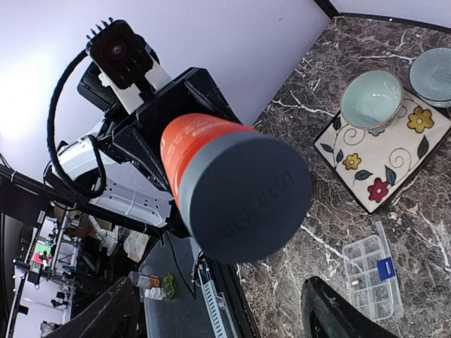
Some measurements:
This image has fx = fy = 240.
Prompt: right or left: which way should the pale green bowl at x=371, y=98 be moved, in this photo, to come into line with the gripper?
Response: left

Prompt: In the image, should the pale green bowl at x=371, y=98 move up or down to reach the flowered tile at x=373, y=162?
Response: down

Prompt: Please indicate whether the flowered tile at x=373, y=162 is to the right or left of the gripper jaws in the image.
Response: right

